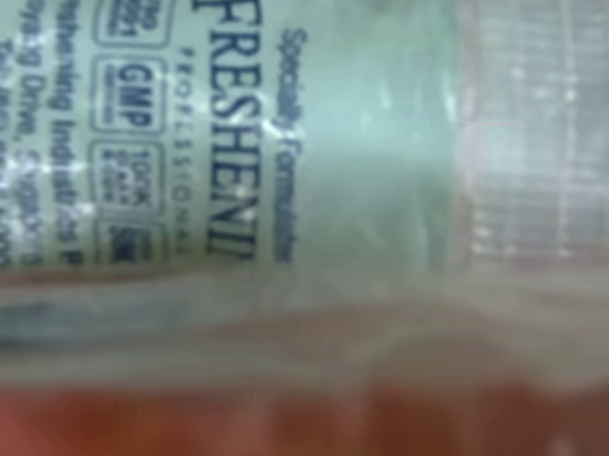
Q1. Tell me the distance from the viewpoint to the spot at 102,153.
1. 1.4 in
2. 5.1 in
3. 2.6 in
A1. 2

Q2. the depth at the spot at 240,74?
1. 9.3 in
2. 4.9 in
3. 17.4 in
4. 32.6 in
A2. 2

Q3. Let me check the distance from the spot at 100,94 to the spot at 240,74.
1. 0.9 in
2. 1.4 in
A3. 1

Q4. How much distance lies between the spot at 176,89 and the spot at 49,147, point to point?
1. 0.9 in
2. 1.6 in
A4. 1

